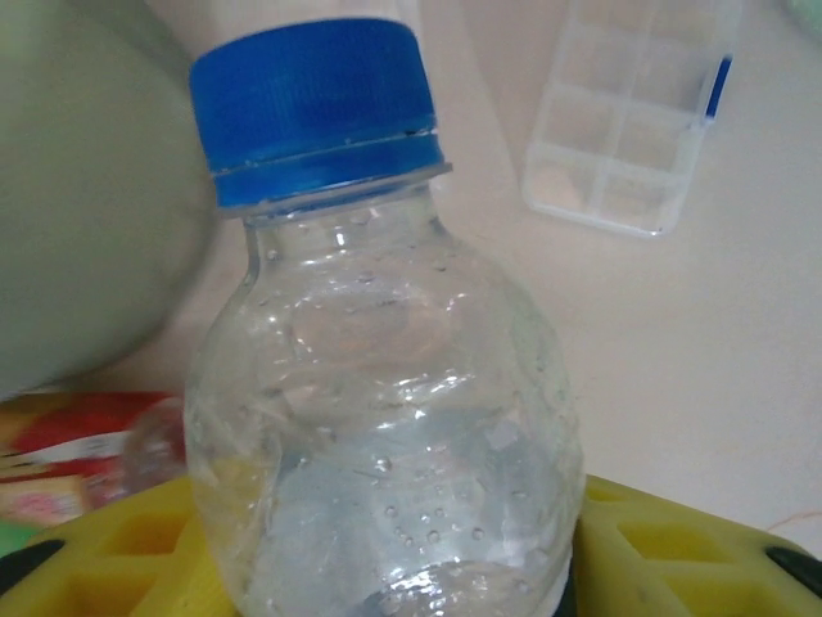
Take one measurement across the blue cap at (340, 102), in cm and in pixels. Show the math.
Physical size ≈ 3.2 cm
Opposite edges: (199, 130), (428, 85)
Size in the image = √((428 − 199)² + (130 − 85)²) = 233 px
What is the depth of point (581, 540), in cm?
6.9
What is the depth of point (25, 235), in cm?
14.1
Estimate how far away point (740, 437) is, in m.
0.226
